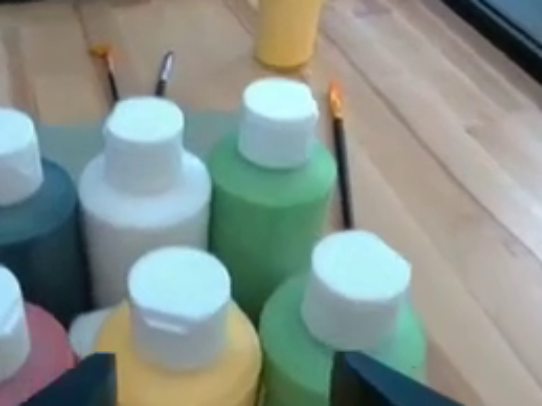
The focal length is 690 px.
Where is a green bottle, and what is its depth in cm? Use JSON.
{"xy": [273, 164], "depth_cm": 24.6}
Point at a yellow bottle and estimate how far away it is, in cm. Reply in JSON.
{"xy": [181, 335], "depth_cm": 17.5}
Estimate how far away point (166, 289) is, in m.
0.177
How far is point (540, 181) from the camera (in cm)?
47.2
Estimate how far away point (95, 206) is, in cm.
24.4
